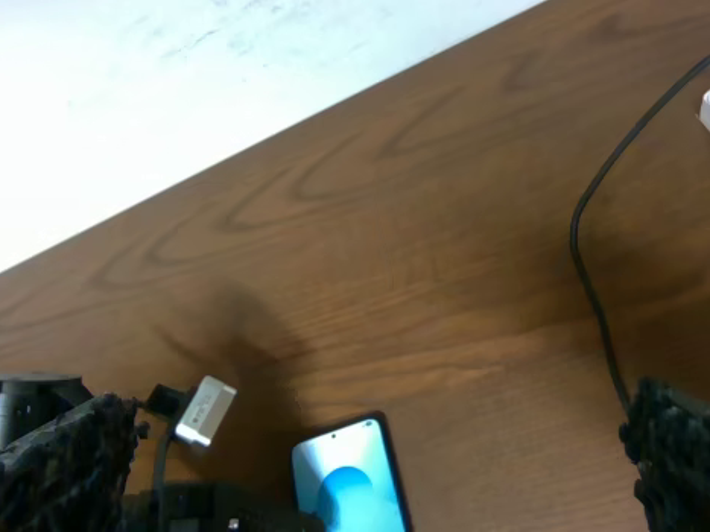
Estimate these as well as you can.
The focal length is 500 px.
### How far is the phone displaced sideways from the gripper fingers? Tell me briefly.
18 mm left.

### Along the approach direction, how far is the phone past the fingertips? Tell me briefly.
192 mm ahead.

